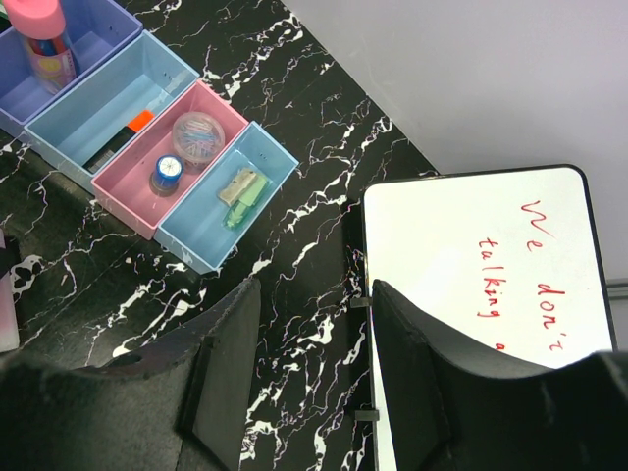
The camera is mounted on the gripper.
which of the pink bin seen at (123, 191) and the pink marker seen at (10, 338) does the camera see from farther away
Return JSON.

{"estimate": "pink bin"}

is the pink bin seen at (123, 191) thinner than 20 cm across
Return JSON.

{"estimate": true}

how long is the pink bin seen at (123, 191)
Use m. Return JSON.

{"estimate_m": 0.175}

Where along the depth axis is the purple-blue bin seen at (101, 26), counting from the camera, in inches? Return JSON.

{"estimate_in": 17.6}

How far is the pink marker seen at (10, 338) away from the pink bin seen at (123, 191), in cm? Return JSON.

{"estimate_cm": 18.2}

